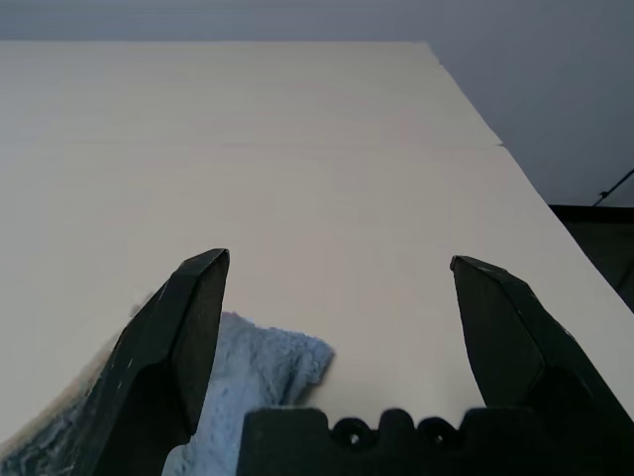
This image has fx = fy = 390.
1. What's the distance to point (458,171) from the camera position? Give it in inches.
15.3 inches
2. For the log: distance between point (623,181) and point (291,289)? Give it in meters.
1.542 meters
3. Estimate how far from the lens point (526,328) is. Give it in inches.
3.4 inches
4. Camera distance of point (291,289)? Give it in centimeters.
26.9 centimeters
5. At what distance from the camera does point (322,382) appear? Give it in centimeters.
20.9 centimeters
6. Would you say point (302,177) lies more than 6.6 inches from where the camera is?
Yes
